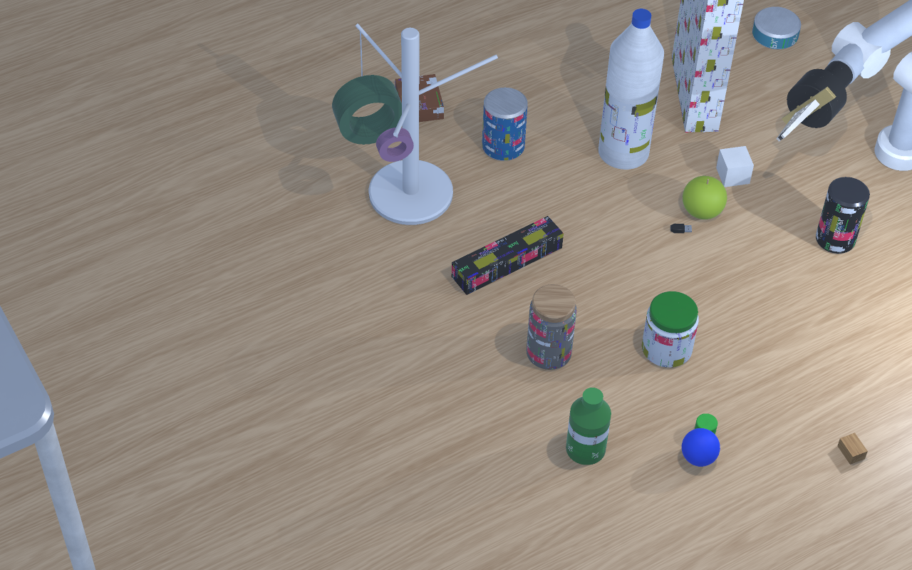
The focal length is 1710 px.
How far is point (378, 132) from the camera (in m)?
2.817
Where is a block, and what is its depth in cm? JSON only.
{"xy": [852, 448], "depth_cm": 254.8}
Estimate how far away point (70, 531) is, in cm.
222.9
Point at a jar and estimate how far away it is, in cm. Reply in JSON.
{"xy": [670, 329], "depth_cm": 258.9}
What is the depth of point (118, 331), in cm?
269.0
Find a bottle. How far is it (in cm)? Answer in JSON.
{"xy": [631, 94], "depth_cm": 279.3}
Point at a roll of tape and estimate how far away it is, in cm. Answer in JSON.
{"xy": [363, 96], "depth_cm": 274.3}
